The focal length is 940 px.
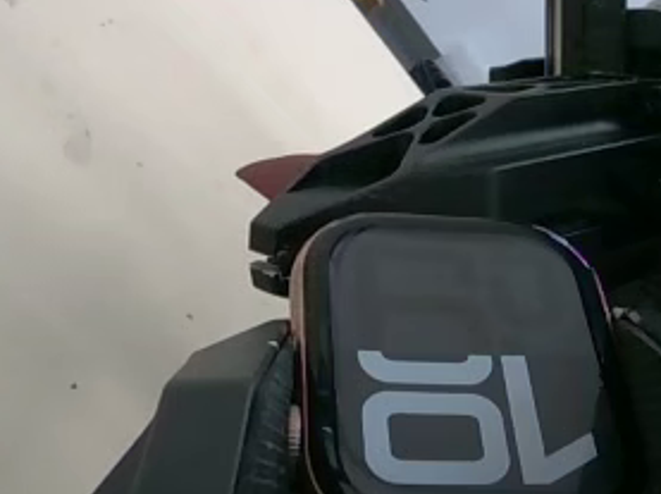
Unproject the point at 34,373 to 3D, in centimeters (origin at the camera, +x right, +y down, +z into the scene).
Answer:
(-6.2, 2.7, 20.0)

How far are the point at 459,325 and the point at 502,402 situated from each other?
1.0 centimetres

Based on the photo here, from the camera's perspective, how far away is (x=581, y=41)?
0.16m

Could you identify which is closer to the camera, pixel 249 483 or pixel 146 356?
pixel 249 483

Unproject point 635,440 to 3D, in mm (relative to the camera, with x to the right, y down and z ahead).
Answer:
(30, 19, 91)

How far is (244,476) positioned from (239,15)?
0.39 m

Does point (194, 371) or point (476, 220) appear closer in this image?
point (194, 371)

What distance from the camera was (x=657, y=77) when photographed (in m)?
0.16

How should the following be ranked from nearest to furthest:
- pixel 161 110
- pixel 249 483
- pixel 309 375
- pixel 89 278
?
pixel 249 483 → pixel 309 375 → pixel 89 278 → pixel 161 110

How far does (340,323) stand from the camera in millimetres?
99

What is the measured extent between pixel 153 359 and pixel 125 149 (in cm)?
7.6

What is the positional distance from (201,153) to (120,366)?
11.7 cm

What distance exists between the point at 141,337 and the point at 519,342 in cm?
15.6

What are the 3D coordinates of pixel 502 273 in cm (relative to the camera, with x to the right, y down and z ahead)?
(1.9, 0.3, 10.6)

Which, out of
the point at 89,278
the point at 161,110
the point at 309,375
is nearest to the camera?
the point at 309,375

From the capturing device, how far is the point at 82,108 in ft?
0.91

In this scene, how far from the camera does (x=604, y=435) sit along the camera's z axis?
91 millimetres

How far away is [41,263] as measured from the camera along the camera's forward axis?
224mm

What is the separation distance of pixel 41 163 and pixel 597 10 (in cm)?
14.9

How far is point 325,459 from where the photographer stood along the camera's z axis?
3.44 inches

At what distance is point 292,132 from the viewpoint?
41.4cm

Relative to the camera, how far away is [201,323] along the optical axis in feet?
0.87

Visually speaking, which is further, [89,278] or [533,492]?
[89,278]
